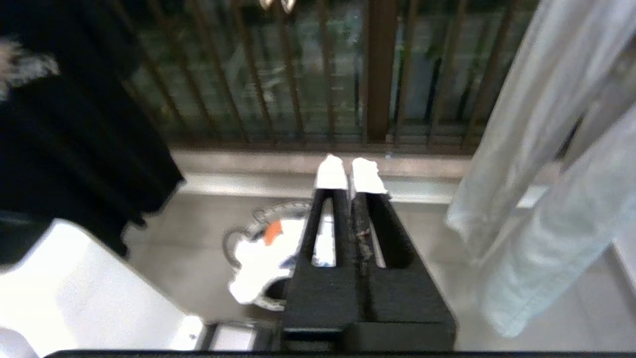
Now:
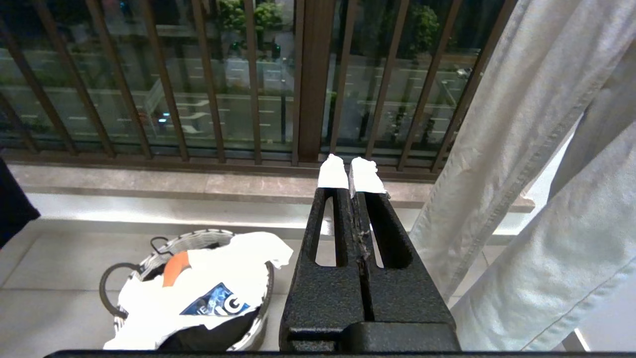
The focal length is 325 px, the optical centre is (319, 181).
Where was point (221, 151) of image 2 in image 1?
[302, 135]
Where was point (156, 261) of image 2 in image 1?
[258, 228]
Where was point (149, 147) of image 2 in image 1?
[244, 133]
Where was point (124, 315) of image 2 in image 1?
[239, 266]
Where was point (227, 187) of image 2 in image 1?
[307, 167]
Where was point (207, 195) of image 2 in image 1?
[292, 174]
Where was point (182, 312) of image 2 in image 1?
[279, 265]
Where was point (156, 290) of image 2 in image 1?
[260, 249]
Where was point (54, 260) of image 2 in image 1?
[186, 223]
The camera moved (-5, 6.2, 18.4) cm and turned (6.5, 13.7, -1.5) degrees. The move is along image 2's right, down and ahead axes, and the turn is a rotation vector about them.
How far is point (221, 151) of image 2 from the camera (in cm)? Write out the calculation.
Match in image 1: (302, 135)
Lens distortion: small
Without the rotation = (302, 135) rotated by (-6.5, -13.7, 1.5) degrees = (223, 170)
Parallax in y = 170 − 151 = 19 px
Pixels from centre = 170 − 181 = -11 px
Depth = (focal length × move down − pixels from centre × move ahead) / parallax = (325 × 6.2 − (-11) × 18.4) / 19 = (2015 − (-202.4)) / 19 = 2217.4 / 19 = 116.7 cm
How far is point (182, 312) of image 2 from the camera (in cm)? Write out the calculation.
Match in image 1: (279, 265)
Lens distortion: small
Without the rotation = (279, 265) rotated by (-6.5, -13.7, 1.5) degrees = (190, 310)
Parallax in x = 190 − 182 = 8 px, too small to triangulate
Depth by eye ≈ 75.9 cm
